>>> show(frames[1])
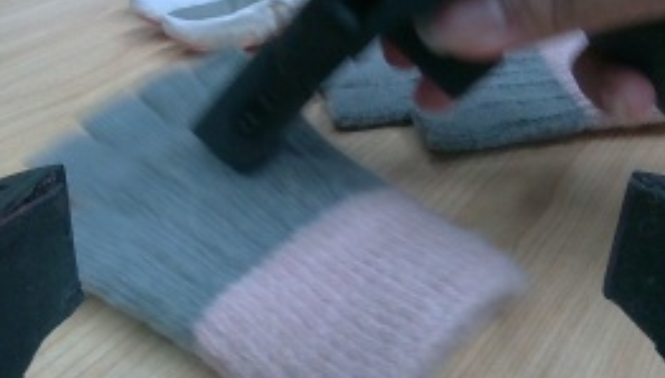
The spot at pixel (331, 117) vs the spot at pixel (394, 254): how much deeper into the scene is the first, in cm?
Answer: 8.3 cm.
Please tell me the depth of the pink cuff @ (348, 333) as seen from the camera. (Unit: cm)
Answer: 13.6 cm.
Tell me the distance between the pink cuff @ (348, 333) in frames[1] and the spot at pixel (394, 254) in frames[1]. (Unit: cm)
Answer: 2.8 cm.
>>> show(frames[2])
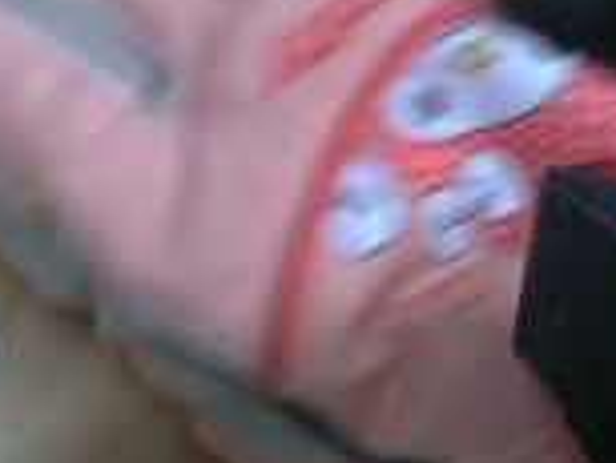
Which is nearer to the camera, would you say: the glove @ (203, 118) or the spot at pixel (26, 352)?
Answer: The glove @ (203, 118).
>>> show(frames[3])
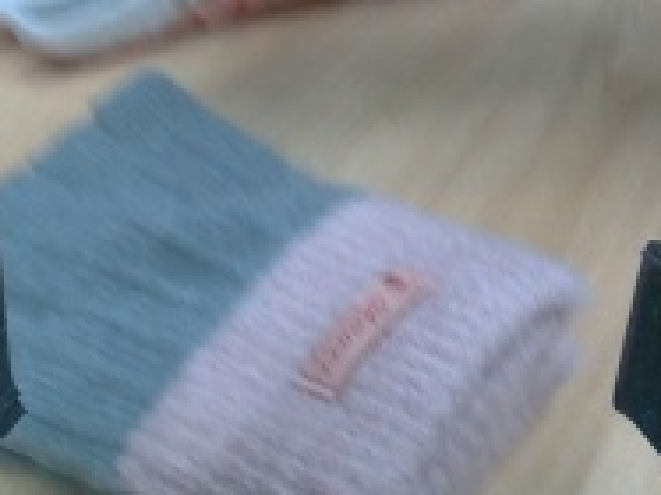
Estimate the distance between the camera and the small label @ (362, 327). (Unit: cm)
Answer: 13.9 cm.
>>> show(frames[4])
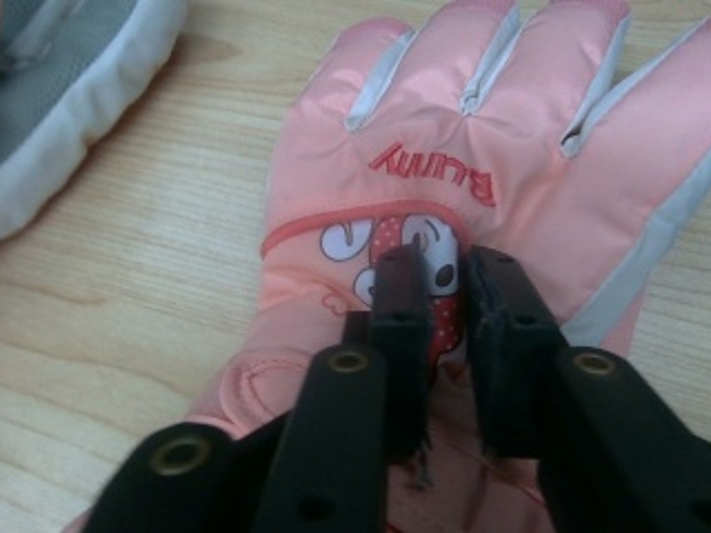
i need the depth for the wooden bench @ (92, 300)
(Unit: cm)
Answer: 13.9 cm.
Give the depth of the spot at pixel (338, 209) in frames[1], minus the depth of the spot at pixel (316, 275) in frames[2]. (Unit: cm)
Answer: 5.8 cm.
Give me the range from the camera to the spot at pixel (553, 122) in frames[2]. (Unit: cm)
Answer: 12.2 cm.
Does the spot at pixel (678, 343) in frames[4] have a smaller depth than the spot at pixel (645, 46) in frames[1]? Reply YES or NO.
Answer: YES.
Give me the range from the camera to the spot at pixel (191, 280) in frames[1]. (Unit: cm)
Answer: 15.4 cm.
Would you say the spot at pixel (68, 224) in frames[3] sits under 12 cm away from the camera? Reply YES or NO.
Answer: NO.
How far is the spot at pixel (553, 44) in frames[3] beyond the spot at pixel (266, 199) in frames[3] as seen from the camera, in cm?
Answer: 6.3 cm.
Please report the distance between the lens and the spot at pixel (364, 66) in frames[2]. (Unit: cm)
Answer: 11.7 cm.
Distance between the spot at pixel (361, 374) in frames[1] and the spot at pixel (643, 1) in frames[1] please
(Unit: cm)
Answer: 10.5 cm.
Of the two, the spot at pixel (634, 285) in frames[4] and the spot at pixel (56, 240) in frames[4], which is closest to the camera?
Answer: The spot at pixel (634, 285) in frames[4].
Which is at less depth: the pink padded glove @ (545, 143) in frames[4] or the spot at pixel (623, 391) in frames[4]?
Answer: The spot at pixel (623, 391) in frames[4].
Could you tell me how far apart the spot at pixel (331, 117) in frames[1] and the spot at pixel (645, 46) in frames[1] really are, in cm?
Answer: 12.1 cm.
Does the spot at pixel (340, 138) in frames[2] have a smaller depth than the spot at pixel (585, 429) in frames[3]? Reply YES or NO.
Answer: YES.
